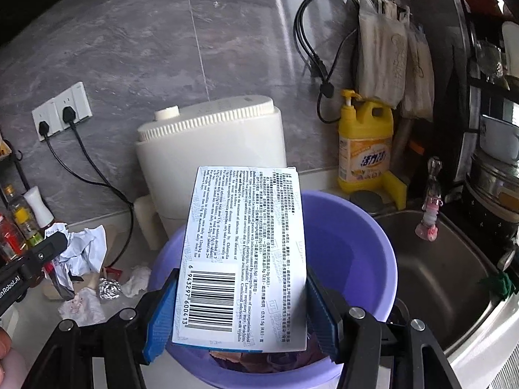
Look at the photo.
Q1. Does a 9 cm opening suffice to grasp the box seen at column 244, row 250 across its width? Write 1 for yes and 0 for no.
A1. 1

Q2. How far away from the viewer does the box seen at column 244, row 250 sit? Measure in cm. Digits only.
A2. 11.2

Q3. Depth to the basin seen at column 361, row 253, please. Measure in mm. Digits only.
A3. 180

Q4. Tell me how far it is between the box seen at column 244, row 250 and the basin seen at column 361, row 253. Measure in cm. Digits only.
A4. 12.8

